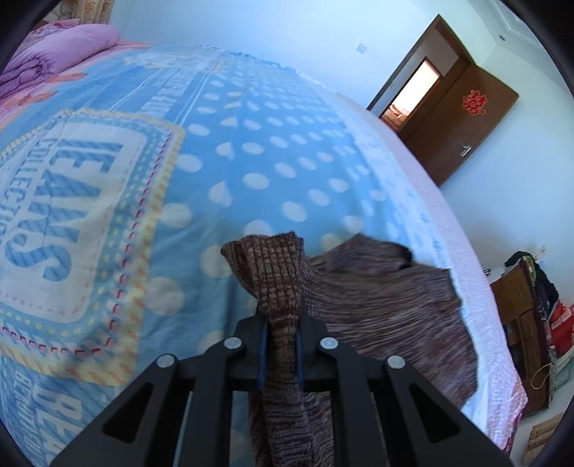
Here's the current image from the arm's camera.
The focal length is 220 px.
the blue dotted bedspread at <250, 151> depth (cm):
27.5
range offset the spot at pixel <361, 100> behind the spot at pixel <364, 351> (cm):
154.7
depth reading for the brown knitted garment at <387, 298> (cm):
21.8
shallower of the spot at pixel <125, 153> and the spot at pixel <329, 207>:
spot at pixel <125, 153>
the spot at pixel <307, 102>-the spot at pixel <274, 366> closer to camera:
spot at pixel <274, 366>
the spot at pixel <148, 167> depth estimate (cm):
18.5
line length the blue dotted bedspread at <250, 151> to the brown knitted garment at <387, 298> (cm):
25.1
